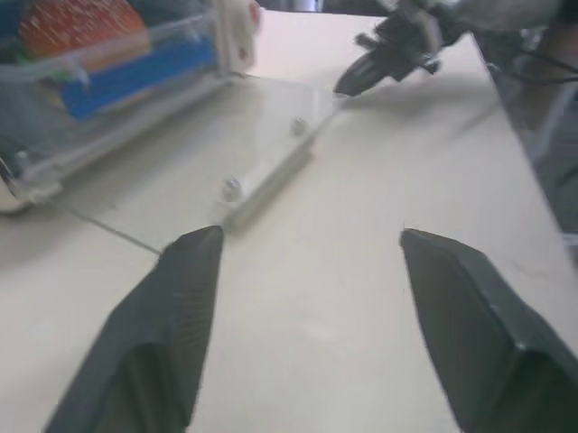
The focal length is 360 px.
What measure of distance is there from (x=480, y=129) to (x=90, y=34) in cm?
33.8

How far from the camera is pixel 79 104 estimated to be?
0.232m

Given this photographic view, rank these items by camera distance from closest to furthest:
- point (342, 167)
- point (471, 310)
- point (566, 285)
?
point (471, 310) < point (566, 285) < point (342, 167)

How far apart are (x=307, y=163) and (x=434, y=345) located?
0.754ft

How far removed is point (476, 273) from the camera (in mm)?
69

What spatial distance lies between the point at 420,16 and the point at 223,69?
0.640 ft

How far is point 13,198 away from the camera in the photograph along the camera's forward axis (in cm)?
22.7

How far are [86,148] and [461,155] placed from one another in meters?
0.297

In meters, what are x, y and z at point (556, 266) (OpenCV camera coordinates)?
(0.159, 0.029, 0.209)

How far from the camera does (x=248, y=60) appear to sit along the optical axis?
392mm

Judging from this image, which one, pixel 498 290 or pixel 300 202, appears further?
pixel 300 202

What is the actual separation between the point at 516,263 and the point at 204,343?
0.671ft

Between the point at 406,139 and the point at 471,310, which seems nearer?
the point at 471,310

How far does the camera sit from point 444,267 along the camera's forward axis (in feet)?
0.248

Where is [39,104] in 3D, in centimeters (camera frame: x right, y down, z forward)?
(-15.4, -7.1, 21.7)

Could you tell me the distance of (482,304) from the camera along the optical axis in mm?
63

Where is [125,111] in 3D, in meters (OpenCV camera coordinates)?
(-0.130, -0.085, 0.279)

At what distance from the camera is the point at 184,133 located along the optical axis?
0.337 metres

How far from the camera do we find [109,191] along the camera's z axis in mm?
269

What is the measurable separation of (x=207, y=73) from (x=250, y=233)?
19.8cm

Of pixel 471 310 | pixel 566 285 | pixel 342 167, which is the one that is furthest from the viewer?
pixel 342 167

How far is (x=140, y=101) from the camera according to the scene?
0.290 m

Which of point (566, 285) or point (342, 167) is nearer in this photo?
point (566, 285)
